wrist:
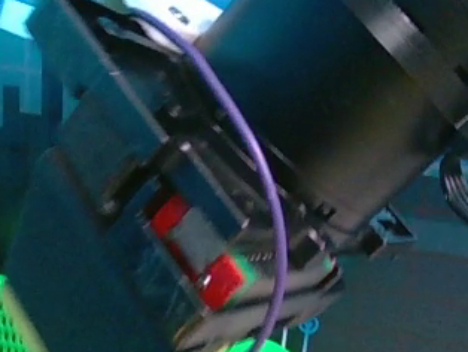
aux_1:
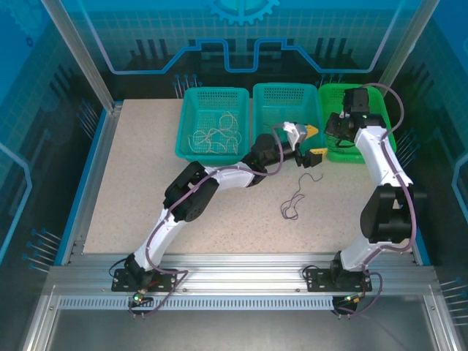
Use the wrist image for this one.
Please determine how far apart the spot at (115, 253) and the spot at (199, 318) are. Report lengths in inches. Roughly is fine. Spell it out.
One inch.
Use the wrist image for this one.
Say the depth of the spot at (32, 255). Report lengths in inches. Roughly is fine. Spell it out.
Five inches.
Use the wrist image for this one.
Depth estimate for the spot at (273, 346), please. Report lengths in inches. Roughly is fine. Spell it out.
Sixteen inches.
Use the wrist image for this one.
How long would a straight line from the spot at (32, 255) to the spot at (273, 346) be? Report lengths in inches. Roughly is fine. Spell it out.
Twelve inches.
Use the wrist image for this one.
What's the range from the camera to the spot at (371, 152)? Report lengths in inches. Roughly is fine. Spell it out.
Four inches.
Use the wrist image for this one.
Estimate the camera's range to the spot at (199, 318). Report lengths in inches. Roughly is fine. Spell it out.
Four inches.
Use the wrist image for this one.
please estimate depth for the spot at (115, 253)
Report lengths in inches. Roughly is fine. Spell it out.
Four inches.
